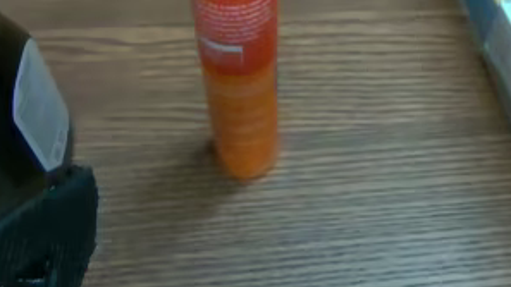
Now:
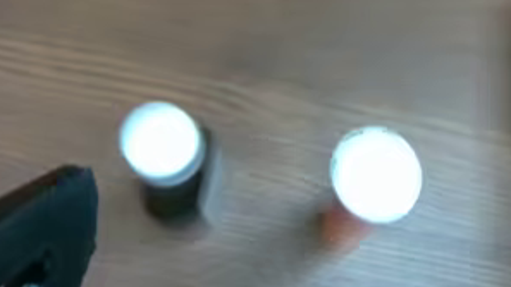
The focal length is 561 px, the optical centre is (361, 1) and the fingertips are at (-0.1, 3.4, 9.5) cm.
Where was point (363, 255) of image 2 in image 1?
[284, 172]
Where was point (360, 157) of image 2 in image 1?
out of view
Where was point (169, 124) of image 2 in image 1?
out of view
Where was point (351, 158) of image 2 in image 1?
out of view
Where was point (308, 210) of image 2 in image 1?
[197, 140]
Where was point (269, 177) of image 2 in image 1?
[137, 116]
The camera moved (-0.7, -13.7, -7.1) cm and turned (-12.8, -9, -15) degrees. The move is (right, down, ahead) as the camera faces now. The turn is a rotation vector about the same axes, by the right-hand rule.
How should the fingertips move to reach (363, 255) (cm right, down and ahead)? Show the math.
Same point in image 1: (284, 172)
Lens distortion: small
Without the rotation = (284, 172) rotated by (12.8, 9, 15) degrees = (350, 29)
Parallax in y = 29 - 255 = -226 px
Pixels from centre = 29 - 1 = 28 px
Depth = (focal length * move down - pixels from centre * move ahead) / parallax = (561 * (-13.7) - 28 * (-7.1)) / (-226) = (-7685.7 - (-198.8)) / (-226) = -7486.9 / (-226) = 33.1 cm
Right of the camera = (x - centre x) * depth / focal length = (363 - 361) * 33.1 / 561 = 0.1 cm
Down from the camera = (y - centre y) * depth / focal length = (255 - 1) * 33.1 / 561 = 15.0 cm
From the fingertips = (right, down, depth) - fingertips = (0.1, 15.0, 33.1) - (-0.1, 3.4, 9.5) = (0.2, 11.6, 23.6) cm
Would closing now pinch that exact spot? no
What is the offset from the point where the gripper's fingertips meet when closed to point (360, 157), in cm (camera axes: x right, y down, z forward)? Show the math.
Same point in image 1: out of view, so can't triangulate
Depth ≈ 21.8 cm
Right of the camera = (x - centre x) * depth / focal length = (360 - 361) * 21.8 / 561 = 0.0 cm
Down from the camera = (y - centre y) * depth / focal length = (157 - 1) * 21.8 / 561 = 6.1 cm
From the fingertips = (right, down, depth) - fingertips = (0.0, 6.1, 21.8) - (-0.1, 3.4, 9.5) = (0.1, 2.7, 12.3) cm
Would closing now pinch that exact spot? no
